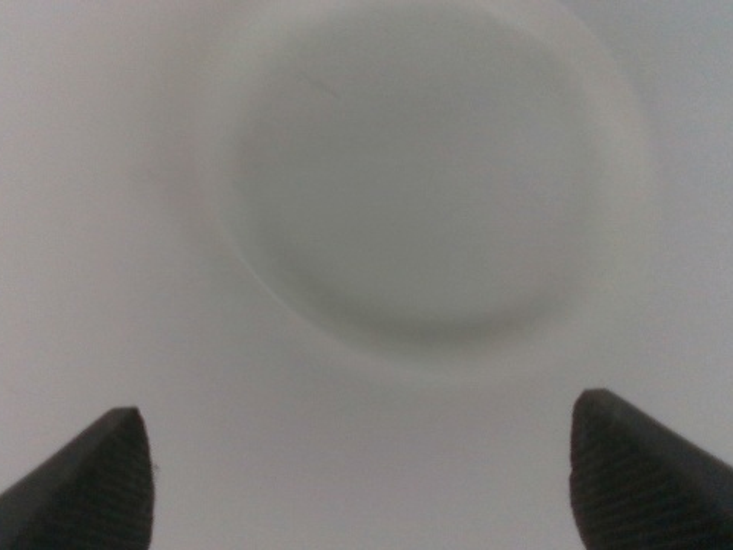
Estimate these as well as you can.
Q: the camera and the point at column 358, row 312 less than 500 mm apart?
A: yep
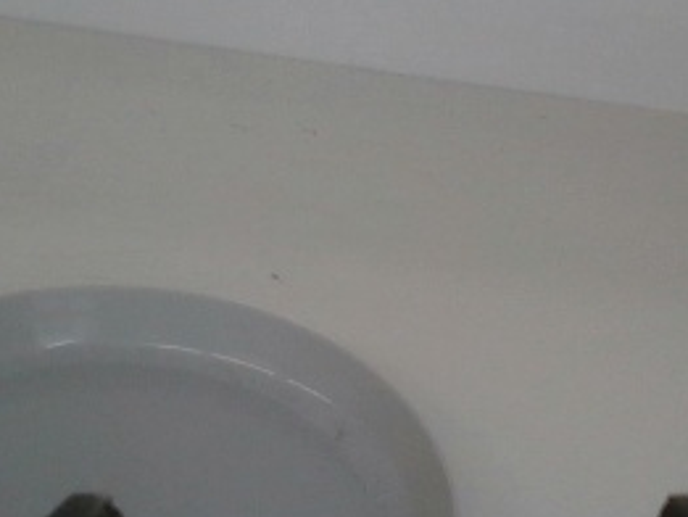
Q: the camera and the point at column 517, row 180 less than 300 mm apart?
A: nope
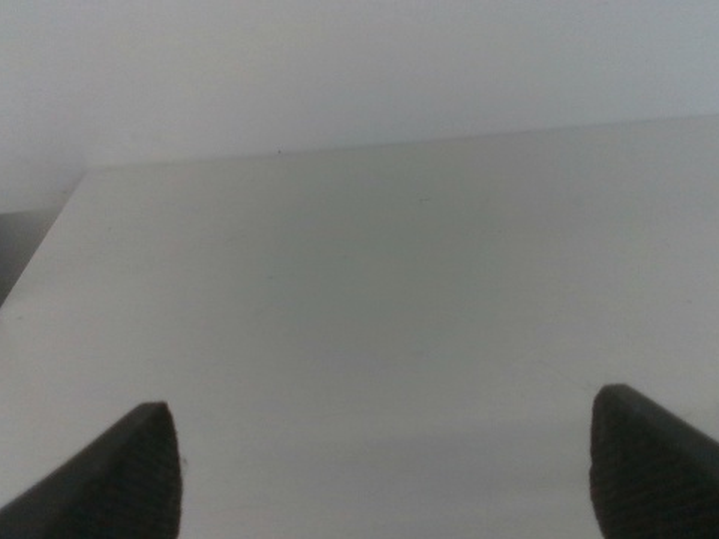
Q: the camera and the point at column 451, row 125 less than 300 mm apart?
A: nope
